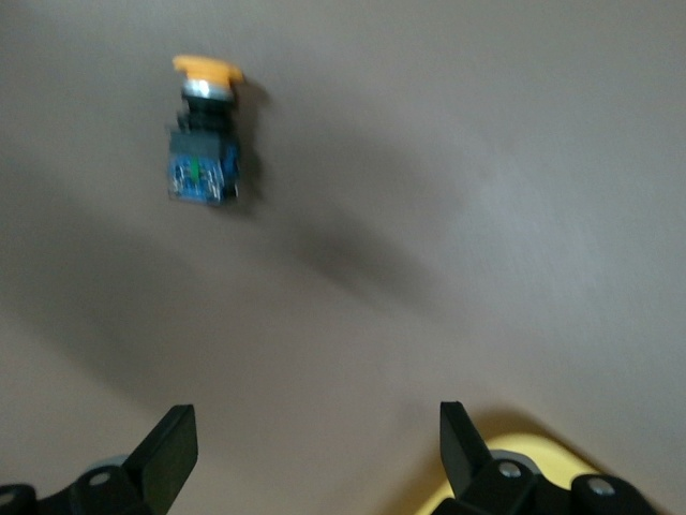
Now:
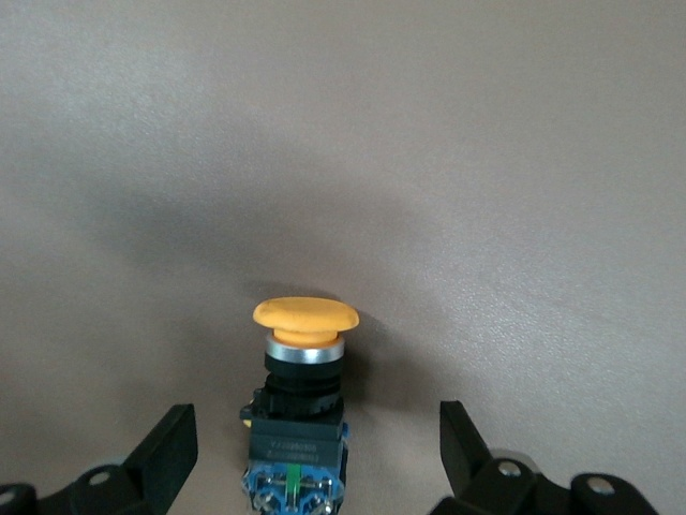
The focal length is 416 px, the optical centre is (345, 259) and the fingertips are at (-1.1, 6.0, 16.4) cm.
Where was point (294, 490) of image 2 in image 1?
[195, 174]
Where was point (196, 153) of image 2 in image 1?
out of view
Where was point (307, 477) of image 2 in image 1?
[202, 166]
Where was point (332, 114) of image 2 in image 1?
out of view
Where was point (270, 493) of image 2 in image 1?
[181, 175]
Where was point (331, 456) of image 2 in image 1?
[215, 152]
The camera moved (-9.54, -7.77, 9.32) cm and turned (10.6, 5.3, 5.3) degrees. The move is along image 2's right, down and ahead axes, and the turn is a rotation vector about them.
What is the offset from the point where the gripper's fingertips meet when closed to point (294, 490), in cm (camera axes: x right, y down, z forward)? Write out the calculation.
Same point in image 1: (195, 174)
Lens distortion: small
With the camera's turn undone = (195, 174) rotated by (-10.6, -5.3, -5.3) degrees = (149, 267)
Parallax in y = 267 - 490 = -223 px
Pixels from centre = 267 - 259 = 8 px
Depth = (focal length * move down - pixels from centre * move ahead) / parallax = (416 * (-7.77) - 8 * 9.32) / (-223) = (-3232.32 - 74.56) / (-223) = -3306.88 / (-223) = 14.8 cm
Right of the camera = (x - centre x) * depth / focal length = (294 - 345) * 14.8 / 416 = -1.8 cm
Down from the camera = (y - centre y) * depth / focal length = (490 - 259) * 14.8 / 416 = 8.2 cm
From the fingertips = (right, down, depth) - fingertips = (-1.8, 8.2, 14.8) - (-1.1, 6.0, 16.4) = (-0.7, 2.2, -1.6) cm
Would the fingertips close on that exact spot? no
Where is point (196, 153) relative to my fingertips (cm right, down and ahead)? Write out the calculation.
Same point in image 1: out of view, so can't triangulate
Depth by eye ≈ 17.2 cm
Right of the camera = (x - centre x) * depth / focal length = (196 - 345) * 17.2 / 416 = -6.2 cm
Down from the camera = (y - centre y) * depth / focal length = (153 - 259) * 17.2 / 416 = -4.4 cm
From the fingertips = (right, down, depth) - fingertips = (-6.2, -4.4, 17.2) - (-1.1, 6.0, 16.4) = (-5.1, -10.4, 0.8) cm
Would the fingertips close on that exact spot? no
